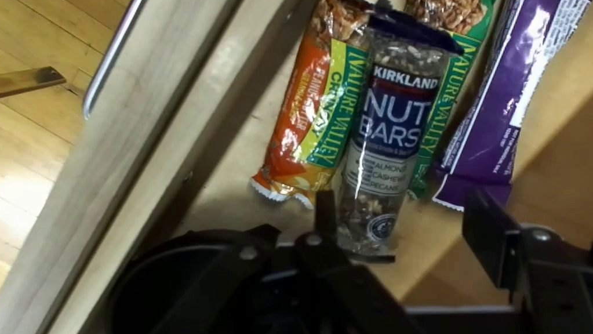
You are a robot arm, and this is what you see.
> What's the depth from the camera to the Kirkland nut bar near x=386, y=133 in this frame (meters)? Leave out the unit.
0.211
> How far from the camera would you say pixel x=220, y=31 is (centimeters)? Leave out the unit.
14.5
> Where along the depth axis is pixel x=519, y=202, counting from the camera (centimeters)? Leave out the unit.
26.0
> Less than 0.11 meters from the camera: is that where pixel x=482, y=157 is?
no
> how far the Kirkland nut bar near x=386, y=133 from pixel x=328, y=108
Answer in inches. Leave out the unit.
1.4
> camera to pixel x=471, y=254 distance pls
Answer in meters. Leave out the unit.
0.275
